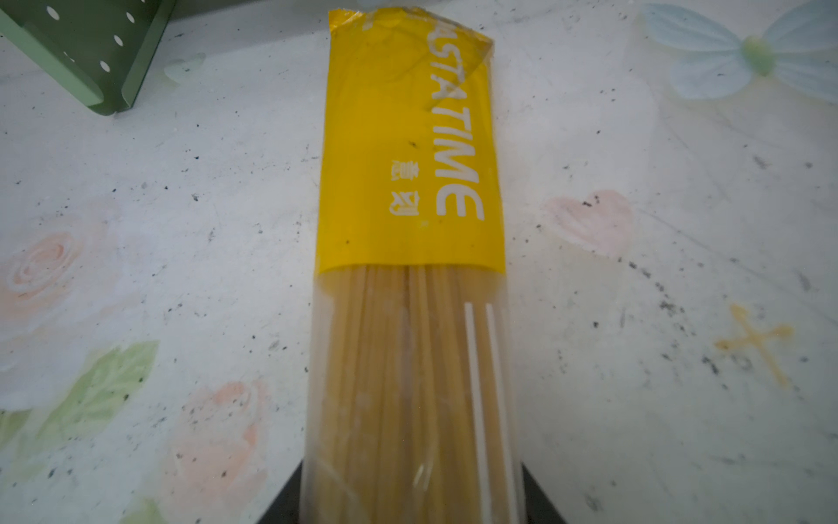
in the image, relative to the yellow pack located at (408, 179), is the pale blue butterfly left or right?
Answer:
Right.
To get to the faded pink heart, must the yellow pack move right or left in the picture?
Answer:
Right.
Quick check: is the faded pink heart narrow enough for fingers that open to 1.4 centimetres? Yes or no?
Answer:
No.
To get to the pale blue butterfly, which way along the depth axis does the yellow pack move, closer to the camera or farther from it?
Answer:
Farther.
When the pale blue butterfly is moved to the yellow pack, is the motion up or down in the image?
Answer:
Down.
On screen, must the pale blue butterfly move down or up to reach the faded pink heart?
Answer:
Down.
